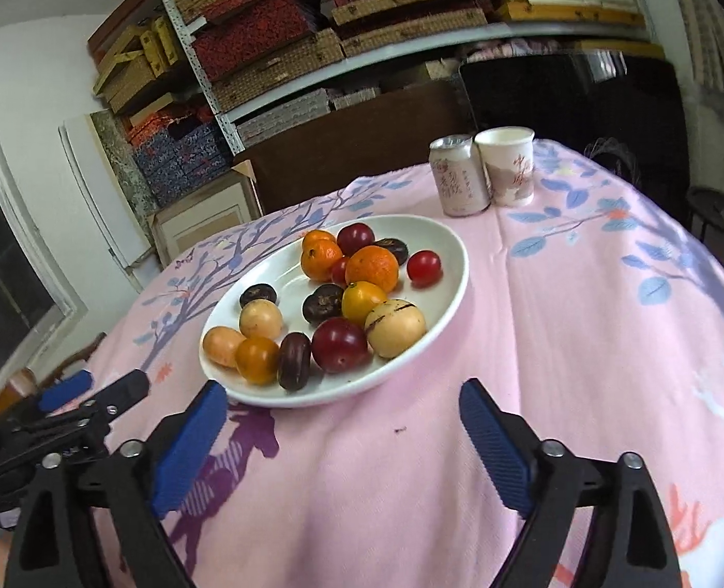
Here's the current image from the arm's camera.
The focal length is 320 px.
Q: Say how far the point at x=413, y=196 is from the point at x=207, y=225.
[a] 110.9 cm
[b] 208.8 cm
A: a
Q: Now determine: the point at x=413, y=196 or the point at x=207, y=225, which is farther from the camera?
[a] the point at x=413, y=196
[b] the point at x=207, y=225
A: b
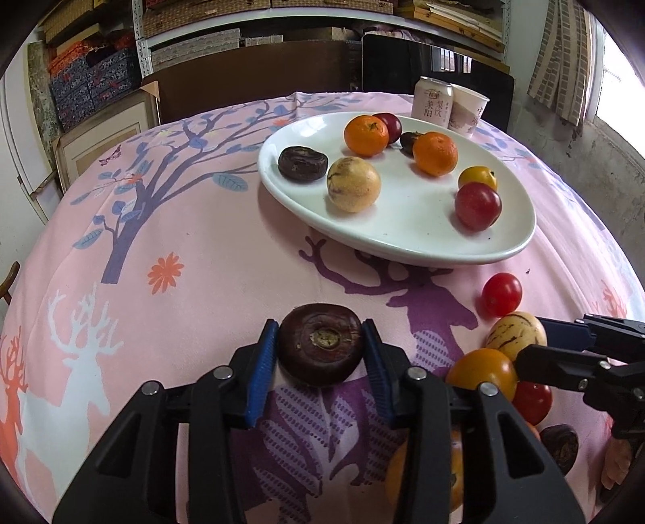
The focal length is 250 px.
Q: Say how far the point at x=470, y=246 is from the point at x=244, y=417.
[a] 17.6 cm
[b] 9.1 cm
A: a
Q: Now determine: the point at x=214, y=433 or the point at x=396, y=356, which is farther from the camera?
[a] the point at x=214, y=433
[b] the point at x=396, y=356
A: b
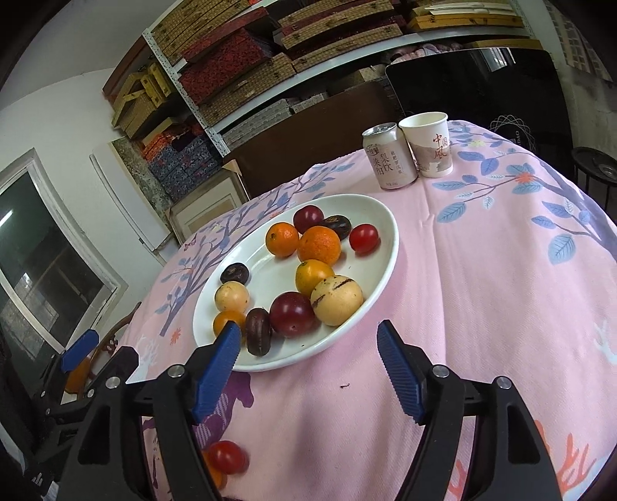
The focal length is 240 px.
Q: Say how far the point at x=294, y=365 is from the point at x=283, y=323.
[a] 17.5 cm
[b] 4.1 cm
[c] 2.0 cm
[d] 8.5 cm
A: b
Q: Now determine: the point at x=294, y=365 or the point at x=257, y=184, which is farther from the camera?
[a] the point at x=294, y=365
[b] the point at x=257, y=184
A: b
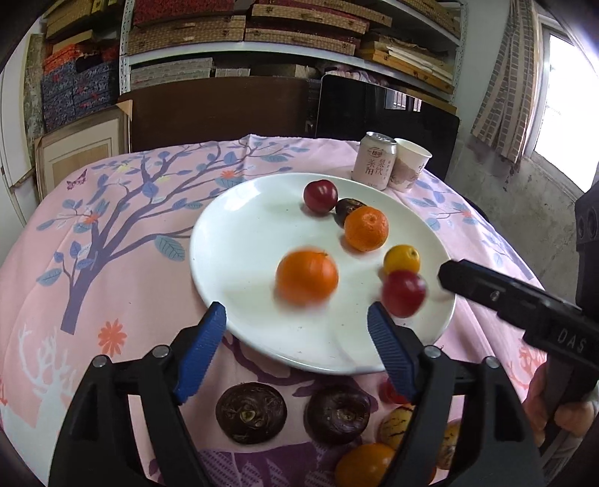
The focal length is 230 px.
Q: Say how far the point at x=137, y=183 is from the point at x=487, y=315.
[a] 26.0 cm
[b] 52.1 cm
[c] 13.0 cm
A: b
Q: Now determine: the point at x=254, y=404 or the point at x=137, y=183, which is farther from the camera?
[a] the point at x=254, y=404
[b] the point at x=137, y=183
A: b
